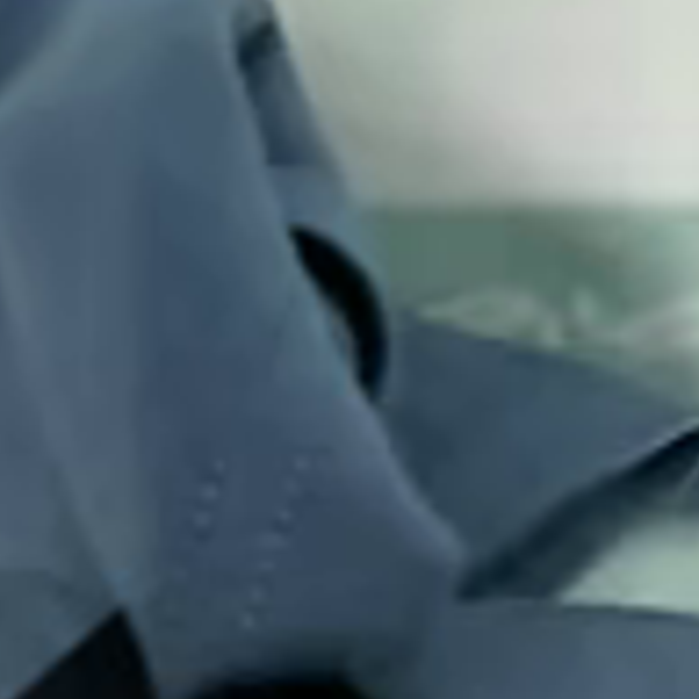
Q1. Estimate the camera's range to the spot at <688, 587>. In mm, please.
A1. 291mm

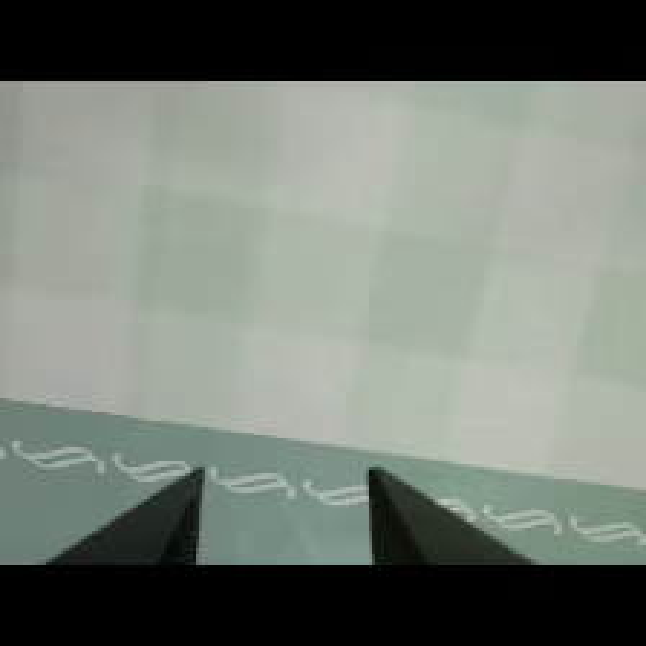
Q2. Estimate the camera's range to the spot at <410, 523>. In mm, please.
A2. 154mm

